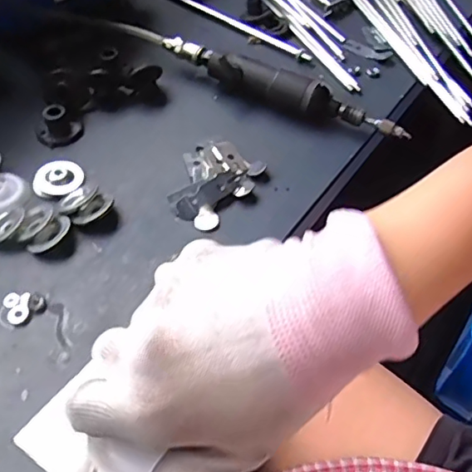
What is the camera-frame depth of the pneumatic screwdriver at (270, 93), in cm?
57.3
